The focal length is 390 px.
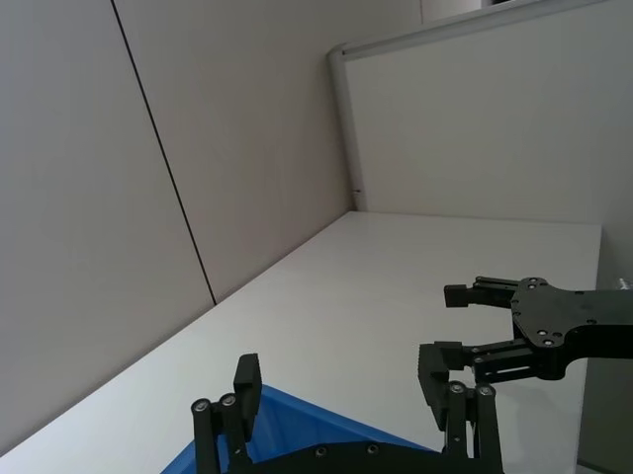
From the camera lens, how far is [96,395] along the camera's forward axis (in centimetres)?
46.9

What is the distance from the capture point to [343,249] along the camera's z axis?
0.739 metres

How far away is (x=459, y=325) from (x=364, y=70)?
49.3 centimetres

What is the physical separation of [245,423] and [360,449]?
0.164 ft

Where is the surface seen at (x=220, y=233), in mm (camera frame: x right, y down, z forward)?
(-158, 4, 627)

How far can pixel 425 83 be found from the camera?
674 millimetres

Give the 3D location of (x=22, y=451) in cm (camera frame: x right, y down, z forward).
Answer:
(-30.9, 23.1, 40.5)

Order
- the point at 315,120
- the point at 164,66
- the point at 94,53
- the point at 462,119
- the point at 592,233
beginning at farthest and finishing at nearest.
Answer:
the point at 315,120 → the point at 462,119 → the point at 592,233 → the point at 164,66 → the point at 94,53

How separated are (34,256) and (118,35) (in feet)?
0.926

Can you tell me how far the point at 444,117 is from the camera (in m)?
0.681

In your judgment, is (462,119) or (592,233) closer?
(592,233)

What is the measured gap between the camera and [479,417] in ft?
0.472

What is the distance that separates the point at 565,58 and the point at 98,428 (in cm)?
76.1

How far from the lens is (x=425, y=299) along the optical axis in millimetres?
542

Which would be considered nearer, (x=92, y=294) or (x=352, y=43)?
(x=92, y=294)

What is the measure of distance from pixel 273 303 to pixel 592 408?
0.578 meters

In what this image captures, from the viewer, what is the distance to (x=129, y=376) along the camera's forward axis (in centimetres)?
49.3

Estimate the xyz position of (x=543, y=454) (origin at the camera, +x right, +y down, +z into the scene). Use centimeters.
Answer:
(17.8, 17.7, 30.6)

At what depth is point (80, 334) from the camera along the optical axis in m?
0.459

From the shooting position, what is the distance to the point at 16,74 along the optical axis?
400 millimetres

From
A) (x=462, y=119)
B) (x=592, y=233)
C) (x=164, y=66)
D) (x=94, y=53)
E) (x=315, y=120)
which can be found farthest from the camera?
(x=315, y=120)

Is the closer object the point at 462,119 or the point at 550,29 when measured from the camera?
the point at 550,29

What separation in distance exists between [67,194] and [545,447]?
1.750 ft
